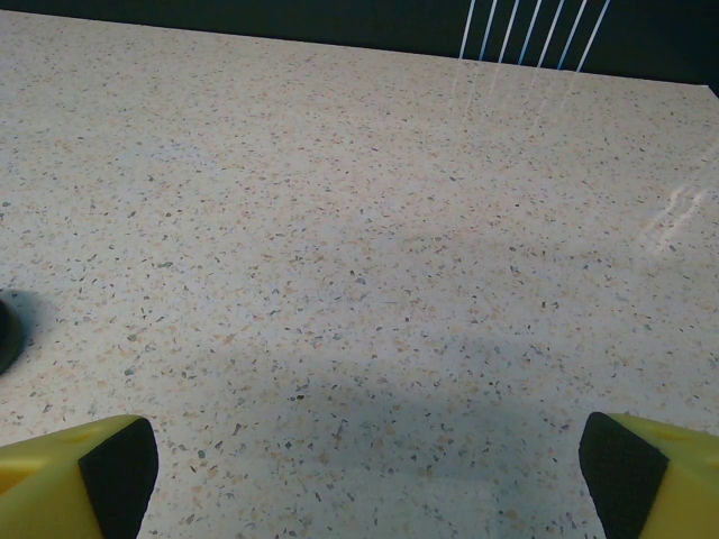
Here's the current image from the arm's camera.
[INFO] pixel (680,491) depth from viewpoint: 6.5 centimeters
[INFO] straight-line distance pixel (430,98) to pixel (549,76): 12.6 centimeters
[INFO] depth reading for pixel (549,76): 39.5 centimeters
[INFO] depth at pixel (609,18): 37.6 centimeters
[INFO] pixel (411,262) distance from pixel (634,181): 18.1 centimeters
[INFO] depth to pixel (634,181): 30.0 centimeters
